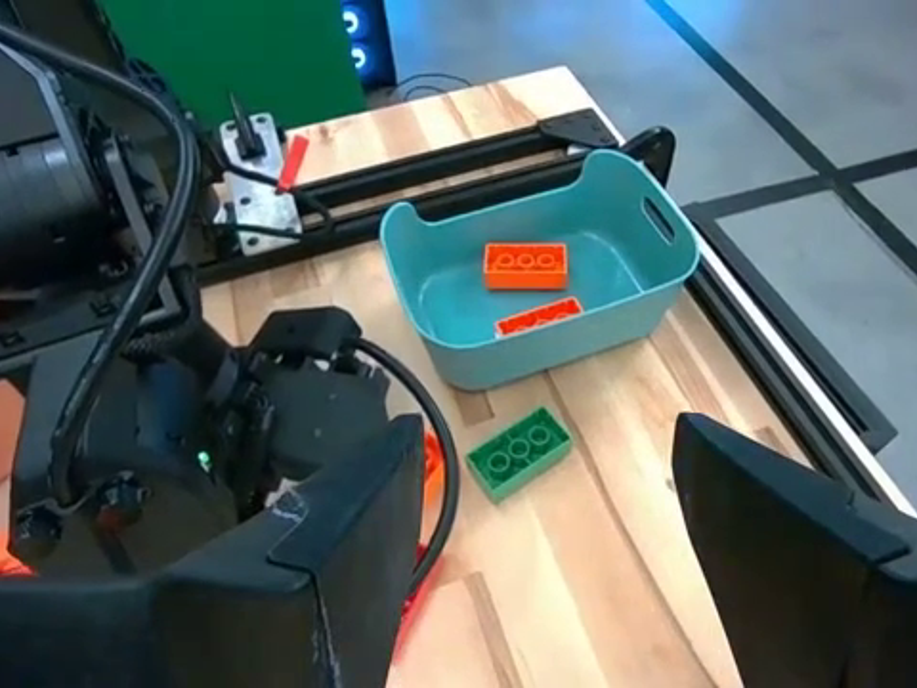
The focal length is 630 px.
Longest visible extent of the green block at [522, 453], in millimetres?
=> Looks like 67 mm.
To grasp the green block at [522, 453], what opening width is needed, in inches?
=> Something like 1.4 in.
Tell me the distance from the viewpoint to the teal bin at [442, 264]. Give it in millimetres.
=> It's roughly 508 mm from the lens.
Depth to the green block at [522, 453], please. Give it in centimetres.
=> 41.1 cm, roughly.
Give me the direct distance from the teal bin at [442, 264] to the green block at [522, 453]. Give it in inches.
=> The distance is about 7.0 in.
